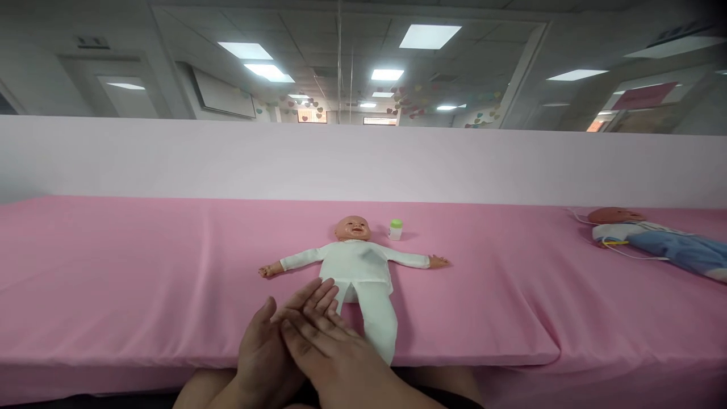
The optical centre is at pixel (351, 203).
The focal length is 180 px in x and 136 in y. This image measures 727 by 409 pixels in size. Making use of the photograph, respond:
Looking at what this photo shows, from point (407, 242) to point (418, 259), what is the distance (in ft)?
0.422

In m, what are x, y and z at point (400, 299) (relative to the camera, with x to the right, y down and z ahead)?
(0.109, 0.282, 0.401)

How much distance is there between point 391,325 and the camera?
0.996 feet

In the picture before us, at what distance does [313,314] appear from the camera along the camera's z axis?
0.897ft

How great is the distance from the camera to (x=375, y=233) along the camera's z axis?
66.7cm

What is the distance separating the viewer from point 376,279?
1.285 feet

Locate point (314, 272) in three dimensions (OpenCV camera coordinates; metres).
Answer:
(-0.097, 0.241, 0.478)

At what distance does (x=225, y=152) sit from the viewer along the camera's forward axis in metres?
1.778

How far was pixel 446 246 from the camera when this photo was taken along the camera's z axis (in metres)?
0.600

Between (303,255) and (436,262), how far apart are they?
1.218 ft

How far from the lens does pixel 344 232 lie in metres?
0.526

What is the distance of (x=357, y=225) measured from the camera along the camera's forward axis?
539mm

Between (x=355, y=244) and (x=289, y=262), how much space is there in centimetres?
18.4

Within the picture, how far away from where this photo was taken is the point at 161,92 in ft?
5.716

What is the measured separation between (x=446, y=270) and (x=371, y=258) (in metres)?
0.211

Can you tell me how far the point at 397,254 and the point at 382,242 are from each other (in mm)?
119

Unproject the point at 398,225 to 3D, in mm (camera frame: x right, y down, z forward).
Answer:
(159, 97, 609)
